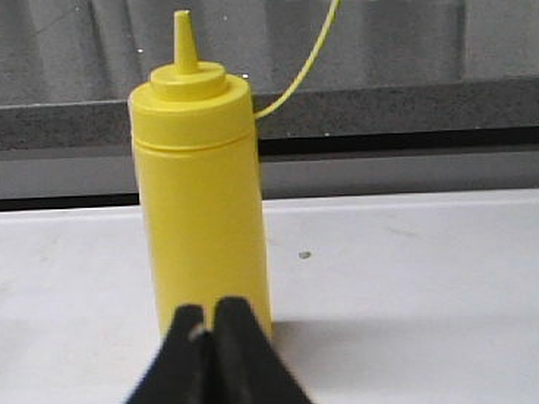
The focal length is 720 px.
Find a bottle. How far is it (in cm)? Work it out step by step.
Pixel: (194, 135)
Edges: (138, 181), (258, 170)
Apparent size = sqrt((258 - 138)^2 + (181 - 170)^2) = 121 px
Physical size ≈ 5.9 cm
Distance from the camera = focal length * physical size / apparent size = 720 * 5.9 / 121 = 35.1 cm
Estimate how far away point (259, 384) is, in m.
0.085
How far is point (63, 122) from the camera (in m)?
0.587
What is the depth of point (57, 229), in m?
0.589
